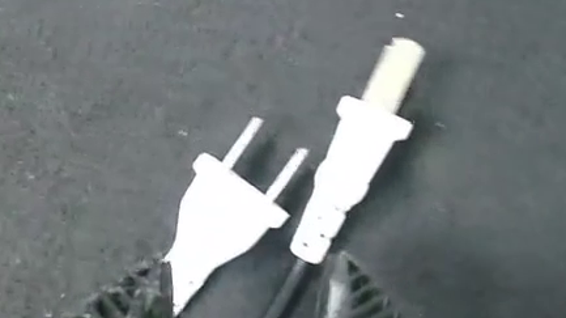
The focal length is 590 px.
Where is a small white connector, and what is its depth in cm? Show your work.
Position in the image: (226, 213)
Opposite edges: (195, 178), (251, 245)
Span in pixels = √((251 - 195)² + (245 - 178)²) = 87 px
Physical span ≈ 2.1 cm
Distance from the camera = focal length × physical span / span in pixels = 590 × 2.1 / 87 = 14.2 cm
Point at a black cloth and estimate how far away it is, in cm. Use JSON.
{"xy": [29, 59], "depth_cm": 15.9}
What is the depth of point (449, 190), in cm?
13.9
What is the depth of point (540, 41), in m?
0.138
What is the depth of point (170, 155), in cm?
15.0
